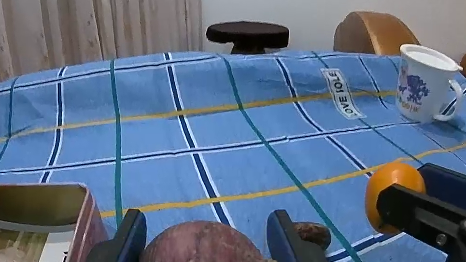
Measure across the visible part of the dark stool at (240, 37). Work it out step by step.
Actual span ≈ 59.7 cm
Endpoints: (206, 37), (289, 37)
Apparent span = 289 - 206 = 83 px
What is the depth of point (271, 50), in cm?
214.4
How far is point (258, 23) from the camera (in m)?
2.258
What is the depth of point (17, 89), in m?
0.359
